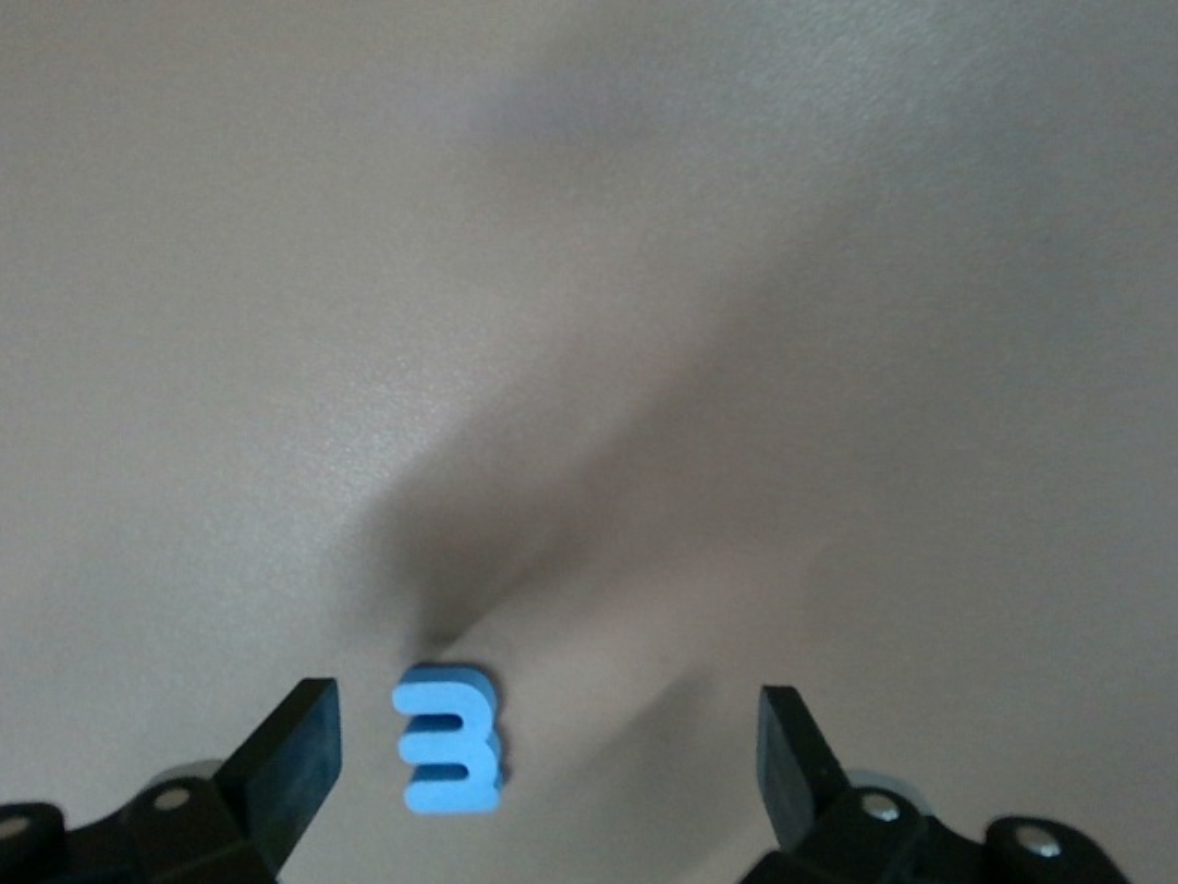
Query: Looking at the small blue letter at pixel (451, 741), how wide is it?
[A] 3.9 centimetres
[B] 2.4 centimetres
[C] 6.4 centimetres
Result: [B] 2.4 centimetres
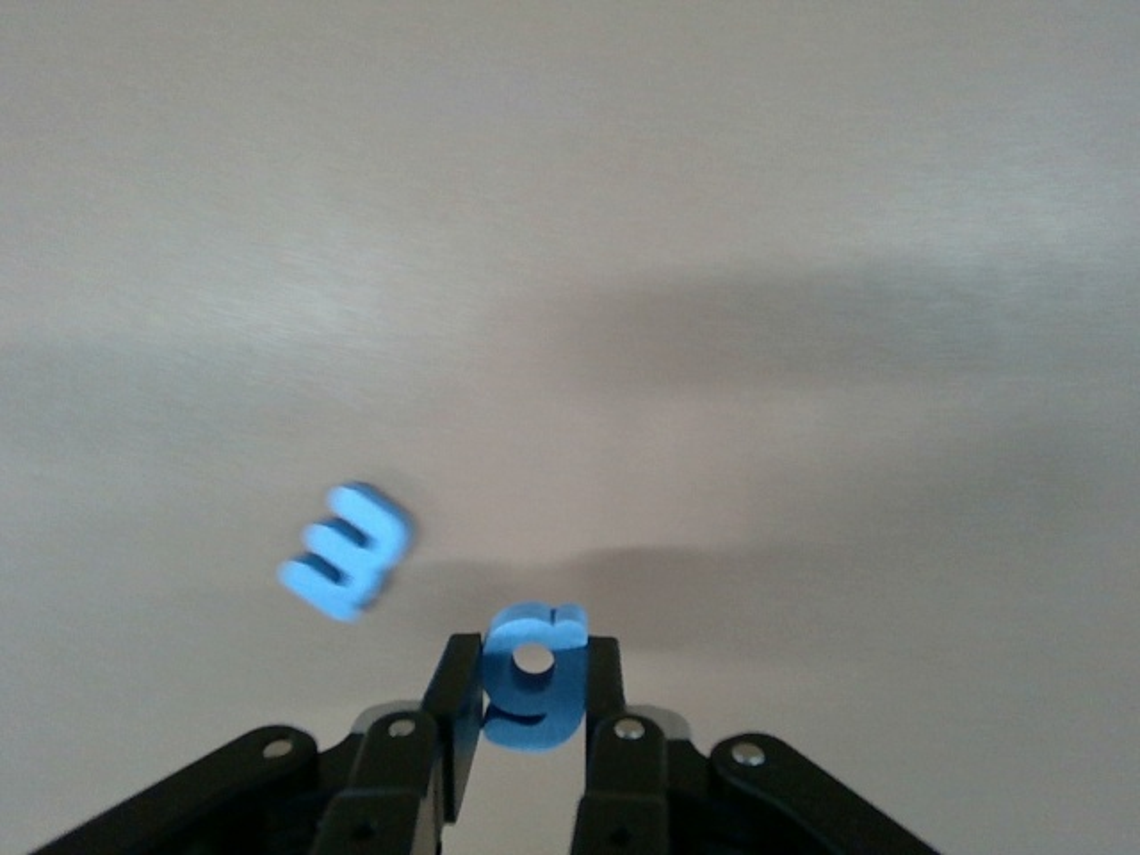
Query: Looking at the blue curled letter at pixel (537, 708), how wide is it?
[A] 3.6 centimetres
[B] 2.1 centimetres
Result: [B] 2.1 centimetres
